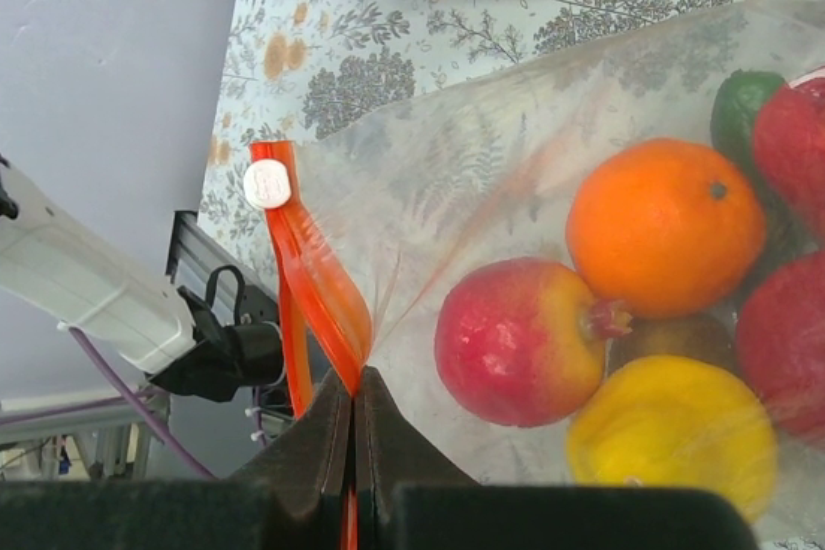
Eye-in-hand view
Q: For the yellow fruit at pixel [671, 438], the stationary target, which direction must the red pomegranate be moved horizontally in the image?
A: Right
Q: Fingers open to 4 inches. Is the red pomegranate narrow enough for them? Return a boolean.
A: True
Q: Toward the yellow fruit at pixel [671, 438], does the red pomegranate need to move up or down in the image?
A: Down
